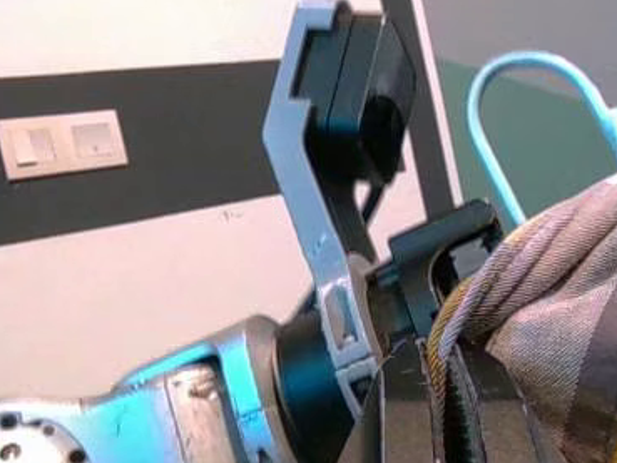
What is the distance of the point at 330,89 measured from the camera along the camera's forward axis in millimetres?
181

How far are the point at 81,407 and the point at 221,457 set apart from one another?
0.05 metres

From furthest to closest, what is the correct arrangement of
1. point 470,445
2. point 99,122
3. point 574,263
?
point 99,122 → point 574,263 → point 470,445

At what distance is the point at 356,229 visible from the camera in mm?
192

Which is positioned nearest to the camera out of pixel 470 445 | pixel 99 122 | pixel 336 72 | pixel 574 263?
pixel 470 445

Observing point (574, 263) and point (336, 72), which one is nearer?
point (574, 263)

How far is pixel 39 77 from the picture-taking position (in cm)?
93.0

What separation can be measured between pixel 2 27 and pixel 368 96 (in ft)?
2.89

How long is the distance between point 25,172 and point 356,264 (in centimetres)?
82.7

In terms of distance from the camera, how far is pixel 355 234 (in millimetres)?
190

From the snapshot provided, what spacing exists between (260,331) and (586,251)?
0.11 meters

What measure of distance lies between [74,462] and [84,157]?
77.9cm

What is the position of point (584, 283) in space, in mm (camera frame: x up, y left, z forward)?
(-9, -49, 116)

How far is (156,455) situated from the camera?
0.20m

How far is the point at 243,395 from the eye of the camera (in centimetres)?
19.2

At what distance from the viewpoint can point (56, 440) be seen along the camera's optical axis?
205mm

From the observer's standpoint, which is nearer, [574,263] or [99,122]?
[574,263]

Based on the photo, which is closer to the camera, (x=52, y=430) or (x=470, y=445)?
(x=470, y=445)

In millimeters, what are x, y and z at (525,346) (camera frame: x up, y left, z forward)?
(-18, -35, 105)

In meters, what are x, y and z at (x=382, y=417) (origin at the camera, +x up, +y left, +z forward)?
(-0.023, -0.009, 0.084)

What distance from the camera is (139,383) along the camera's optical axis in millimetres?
207

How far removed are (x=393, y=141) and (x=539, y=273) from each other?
0.08 m

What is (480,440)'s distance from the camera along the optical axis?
0.260ft
